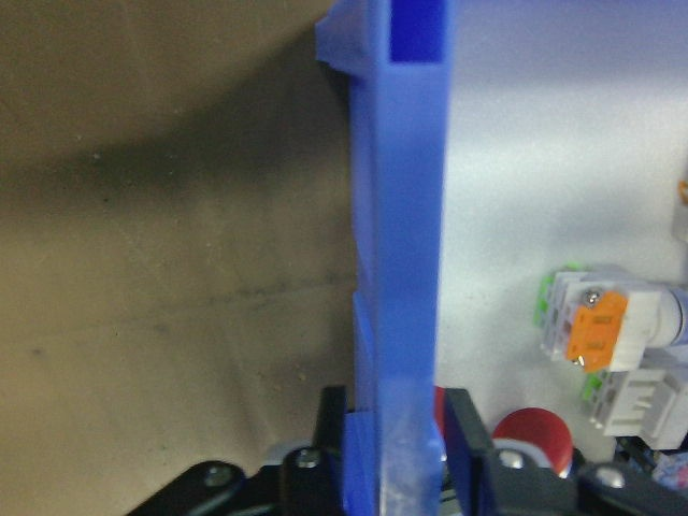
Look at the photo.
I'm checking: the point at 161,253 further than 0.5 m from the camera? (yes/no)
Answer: no
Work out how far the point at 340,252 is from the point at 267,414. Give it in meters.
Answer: 0.095 m
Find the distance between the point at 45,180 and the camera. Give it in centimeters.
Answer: 20.0 cm
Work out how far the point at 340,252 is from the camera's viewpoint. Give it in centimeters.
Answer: 22.5 cm
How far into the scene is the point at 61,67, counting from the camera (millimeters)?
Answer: 186 mm
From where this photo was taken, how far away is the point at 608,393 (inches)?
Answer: 9.4 in
